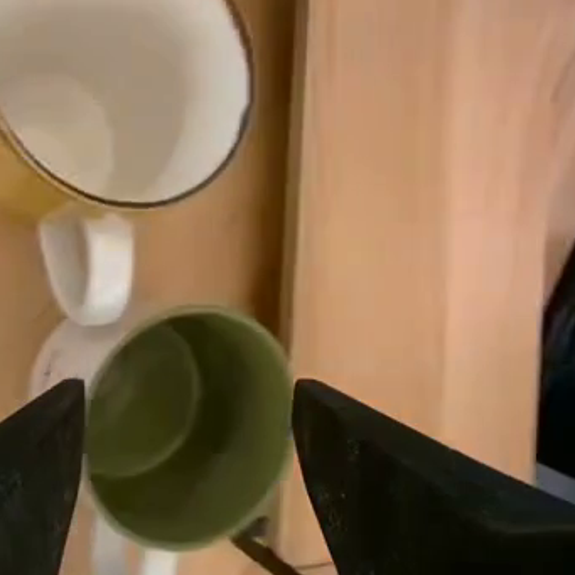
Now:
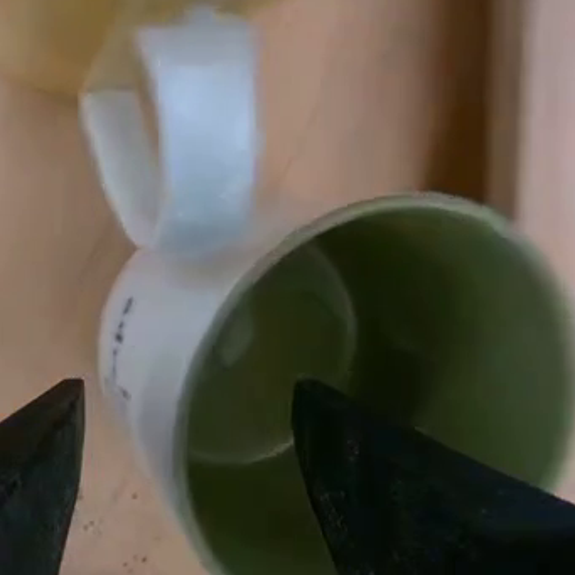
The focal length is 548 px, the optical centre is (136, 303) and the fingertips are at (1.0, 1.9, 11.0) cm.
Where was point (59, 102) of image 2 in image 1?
[22, 222]
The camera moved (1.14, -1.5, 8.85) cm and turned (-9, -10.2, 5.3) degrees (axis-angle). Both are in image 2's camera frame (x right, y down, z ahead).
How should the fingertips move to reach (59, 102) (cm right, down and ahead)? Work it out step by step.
In image 1: (22, 222)
Lens distortion: small
Without the rotation = (22, 222) rotated by (9, 10.2, -5.3) degrees = (108, 141)
Disparity in x = 108 - 59 = 49 px
Pixels from centre = 108 - 136 = -28 px
Depth = (focal length × move right - pixels from centre × move ahead) / disparity = (548 × 1.14 - (-28) × 8.85) / 49 = (624.72 - (-247.8)) / 49 = 872.52 / 49 = 17.8 cm
Right of the camera = (x - centre x) × depth / focal length = (59 - 136) × 17.8 / 548 = -2.5 cm
Down from the camera = (y - centre y) × depth / focal length = (102 - 303) × 17.8 / 548 = -6.5 cm
Offset = (right, down, depth) - fingertips = (-2.5, -6.5, 17.8) - (1.0, 1.9, 11.0) = (-3.5, -8.4, 6.8) cm
Between the fingers? no
